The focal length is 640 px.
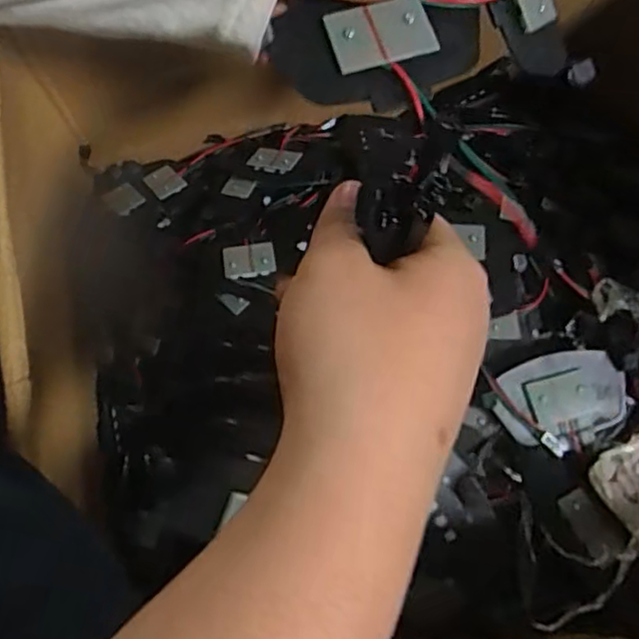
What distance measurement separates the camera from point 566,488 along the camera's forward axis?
52.4 cm

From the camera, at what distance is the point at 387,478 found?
176 mm

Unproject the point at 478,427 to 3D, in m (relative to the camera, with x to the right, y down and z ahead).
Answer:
(0.116, 0.075, 0.541)

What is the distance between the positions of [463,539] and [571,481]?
90 mm

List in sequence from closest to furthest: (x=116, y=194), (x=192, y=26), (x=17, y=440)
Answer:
(x=192, y=26) → (x=17, y=440) → (x=116, y=194)

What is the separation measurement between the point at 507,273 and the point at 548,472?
150 millimetres

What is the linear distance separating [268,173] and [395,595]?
0.50 meters

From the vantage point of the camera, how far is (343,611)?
0.540 feet

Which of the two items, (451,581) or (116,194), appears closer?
(451,581)

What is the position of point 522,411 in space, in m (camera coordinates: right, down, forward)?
(0.148, 0.062, 0.535)

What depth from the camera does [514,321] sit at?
1.857 feet

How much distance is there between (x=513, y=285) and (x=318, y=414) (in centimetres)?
42.2

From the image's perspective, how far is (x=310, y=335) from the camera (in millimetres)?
191

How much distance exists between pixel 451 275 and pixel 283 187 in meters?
0.44

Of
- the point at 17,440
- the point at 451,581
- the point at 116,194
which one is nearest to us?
the point at 17,440

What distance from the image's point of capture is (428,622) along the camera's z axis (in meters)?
0.50

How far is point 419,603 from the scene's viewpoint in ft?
1.65

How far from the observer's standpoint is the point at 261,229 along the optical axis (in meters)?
0.62

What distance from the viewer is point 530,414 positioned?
1.754ft

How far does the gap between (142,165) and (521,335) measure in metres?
0.41

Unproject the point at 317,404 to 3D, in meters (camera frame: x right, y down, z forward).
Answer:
(-0.002, 0.021, 0.181)

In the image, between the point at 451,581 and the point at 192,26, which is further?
the point at 451,581

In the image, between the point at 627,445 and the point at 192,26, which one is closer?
the point at 192,26
